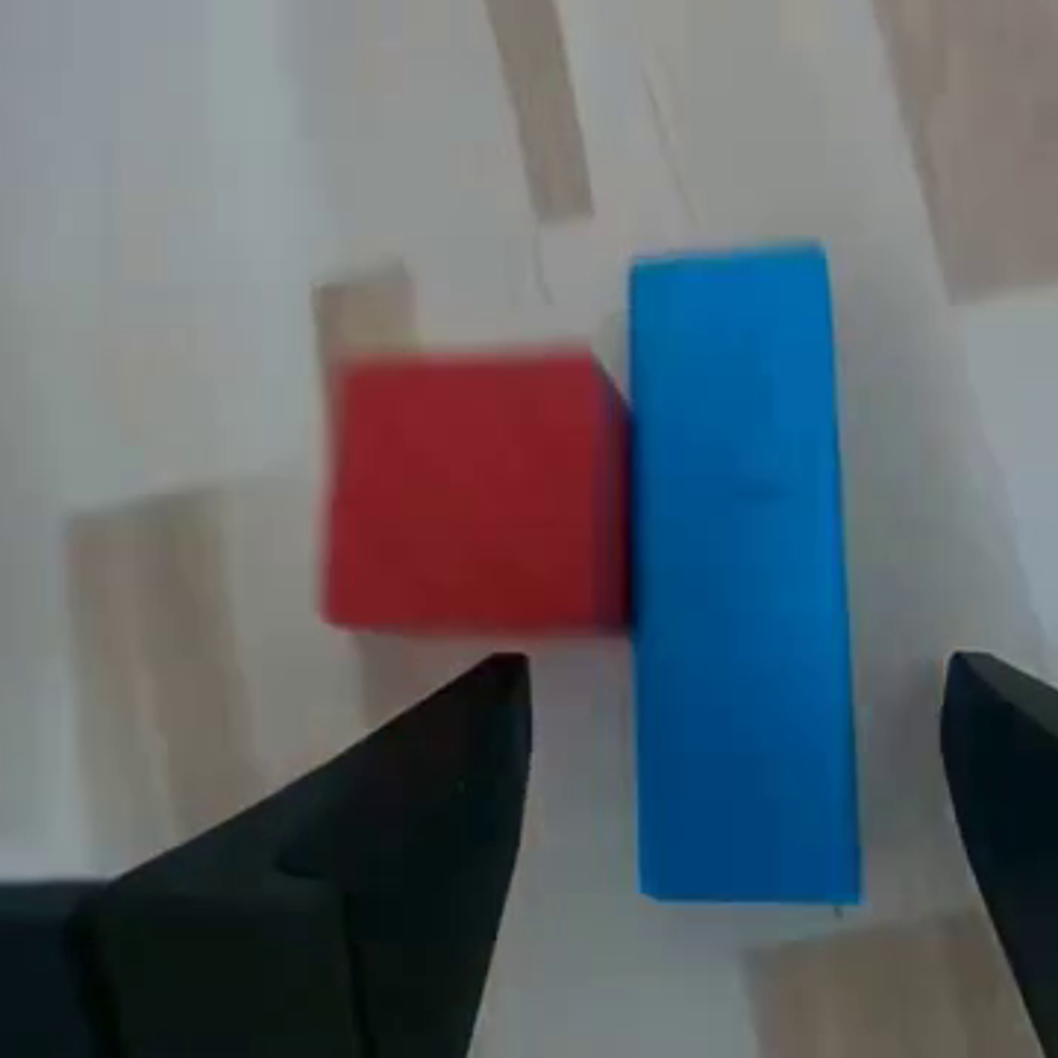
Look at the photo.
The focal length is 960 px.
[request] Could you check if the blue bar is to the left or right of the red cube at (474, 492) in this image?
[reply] Right.
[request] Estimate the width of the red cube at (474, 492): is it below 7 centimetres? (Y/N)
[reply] Y.
